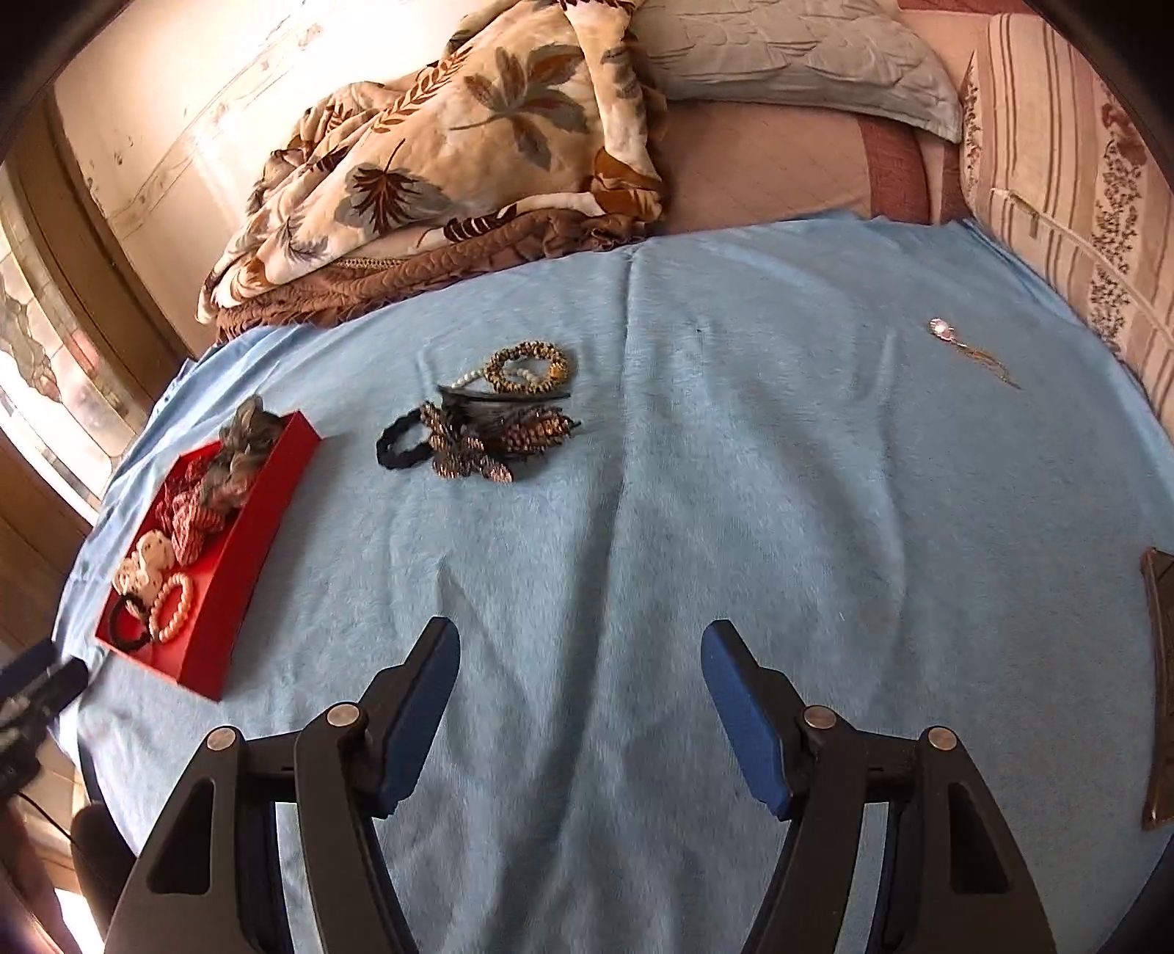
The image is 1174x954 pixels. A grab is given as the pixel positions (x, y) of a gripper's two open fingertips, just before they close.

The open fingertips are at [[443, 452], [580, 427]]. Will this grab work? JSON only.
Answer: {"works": false, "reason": "finger_hits_object"}

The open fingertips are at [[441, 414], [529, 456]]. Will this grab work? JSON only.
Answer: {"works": true}

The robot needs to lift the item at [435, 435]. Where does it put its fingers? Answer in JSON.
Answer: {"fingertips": [[469, 499], [540, 390]]}

